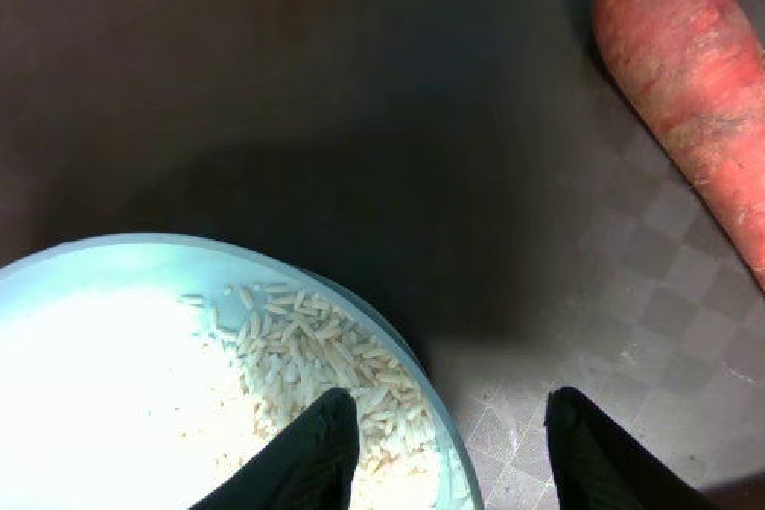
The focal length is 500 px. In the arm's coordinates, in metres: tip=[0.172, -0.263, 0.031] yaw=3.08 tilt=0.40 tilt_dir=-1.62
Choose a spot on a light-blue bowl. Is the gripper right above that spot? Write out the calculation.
Light-blue bowl: at (52, 452)
Where the gripper would land: (443, 356)
Gap right in the picture ~ -0.094 m
Gap up in the picture ~ -0.020 m
Picture right, in the arm's axes = (cos(yaw), sin(yaw)) = (cos(3.08), sin(3.08)) = (-0.998, 0.062)
Picture up, in the arm's axes = (-sin(yaw), cos(yaw)) = (-0.062, -0.998)
Move = gap right * picture right + gap up * picture up = -0.094 * (-0.998, 0.062) + (-0.020) * (-0.062, -0.998) = (0.095, 0.014) m
Target = tip + move = (0.172, -0.263) + (0.095, 0.014) = (0.267, -0.249) m
Length of the move = sqrt(0.095**2 + 0.014**2) = 0.096 m
Lined up (within 0.02 m)? 0.096 >= 0.02, so no
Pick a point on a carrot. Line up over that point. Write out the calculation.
Carrot: at (688, 63)
Where the gripper would land: (443, 356)
Gap right in the picture ~ 0.050 m
Gap up in the picture ~ 0.070 m
Picture right, in the arm's axes = (cos(yaw), sin(yaw)) = (cos(3.08), sin(3.08)) = (-0.998, 0.062)
Picture up, in the arm's axes = (-sin(yaw), cos(yaw)) = (-0.062, -0.998)
Move = gap right * picture right + gap up * picture up = 0.050 * (-0.998, 0.062) + 0.070 * (-0.062, -0.998) = (-0.054, -0.067) m
Target = tip + move = (0.172, -0.263) + (-0.054, -0.067) = (0.118, -0.330) m
Length of the move = sqrt((-0.054)**2 + (-0.067)**2) = 0.086 m
Lined up already (within 0.02 m)? 0.086 >= 0.02, so no
